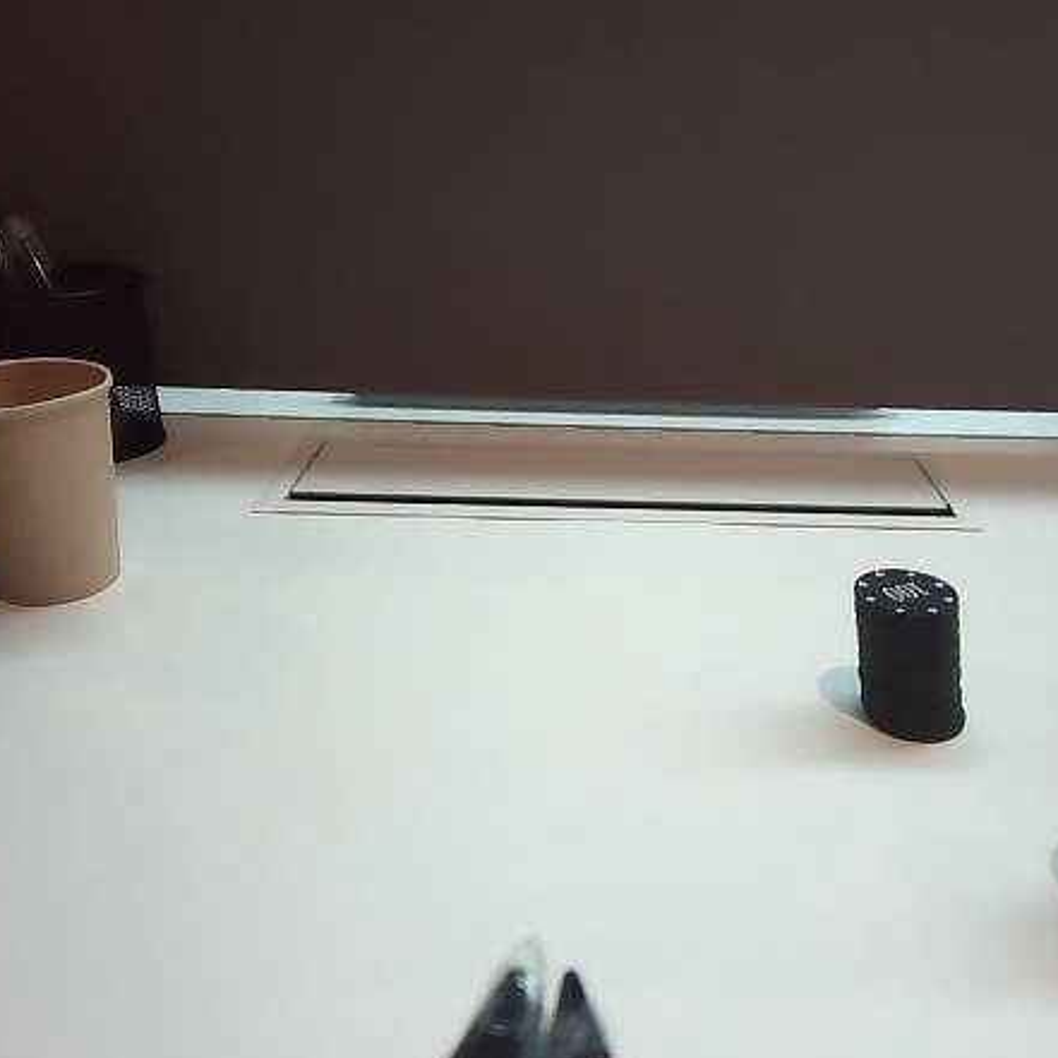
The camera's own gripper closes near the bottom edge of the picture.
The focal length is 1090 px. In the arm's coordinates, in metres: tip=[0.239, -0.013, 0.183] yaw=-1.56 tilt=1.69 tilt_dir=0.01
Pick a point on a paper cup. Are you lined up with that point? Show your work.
Paper cup: at (27, 476)
Where the gripper would land if lowered straight down: below the picture
Error right in the picture ~ -0.251 m
Error up in the picture ~ 0.368 m
Picture right, in the arm's axes = (cos(yaw), sin(yaw)) = (cos(-1.56), sin(-1.56)) = (0.011, -1.000)
Picture up, in the arm's axes = (-sin(yaw), cos(yaw)) = (1.000, 0.011)
Move = error right * picture right + error up * picture up = -0.251 * (0.011, -1.000) + 0.368 * (1.000, 0.011) = (0.365, 0.255) m
Target = tip + move = (0.239, -0.013) + (0.365, 0.255) = (0.604, 0.242) m
Distance to move = sqrt(0.365**2 + 0.255**2) = 0.445 m
Lined up (within 0.02 m)? 0.445 >= 0.02, so no
